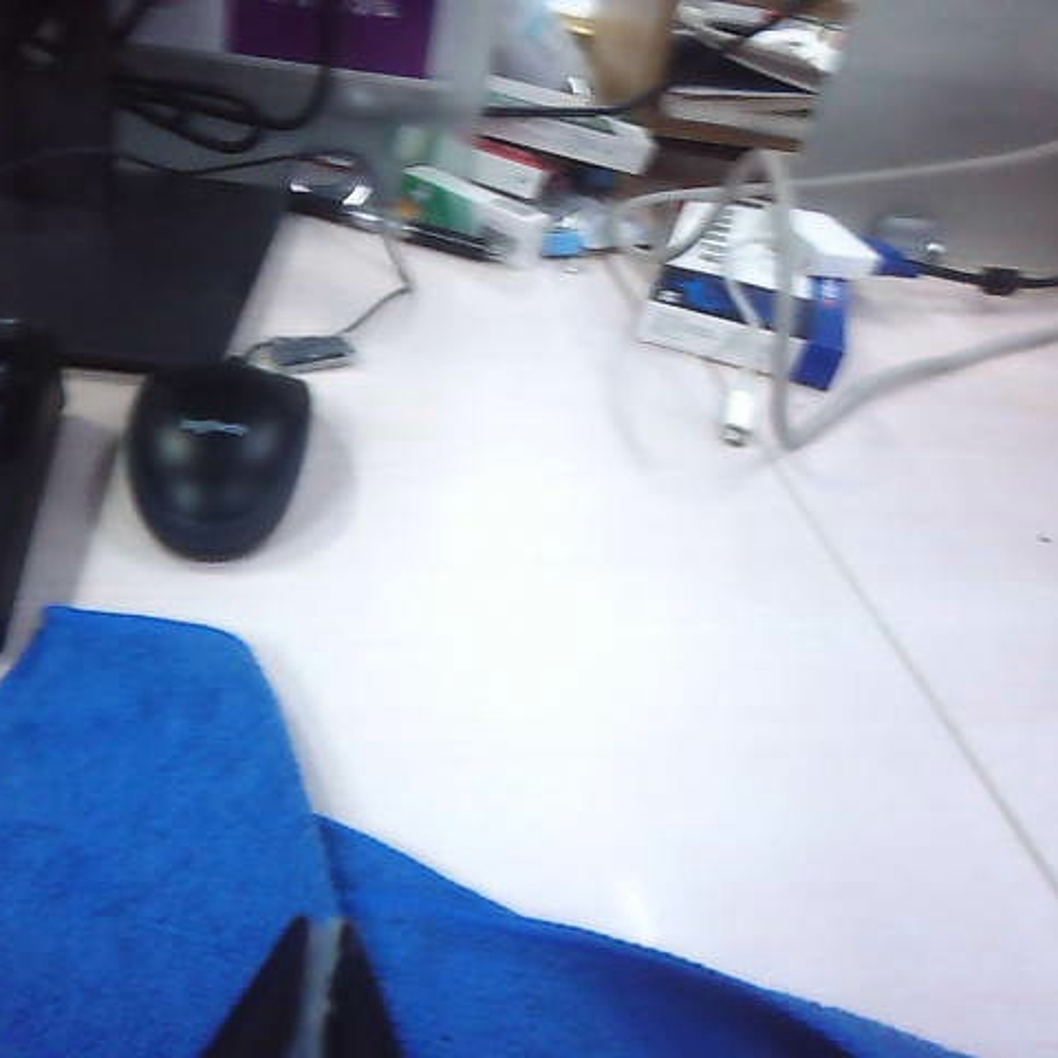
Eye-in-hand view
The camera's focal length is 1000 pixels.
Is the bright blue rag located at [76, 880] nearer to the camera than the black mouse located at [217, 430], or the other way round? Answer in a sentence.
The nearer to the camera, of the black mouse located at [217, 430] and the bright blue rag located at [76, 880], is the bright blue rag.
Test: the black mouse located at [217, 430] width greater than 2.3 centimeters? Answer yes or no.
Yes.
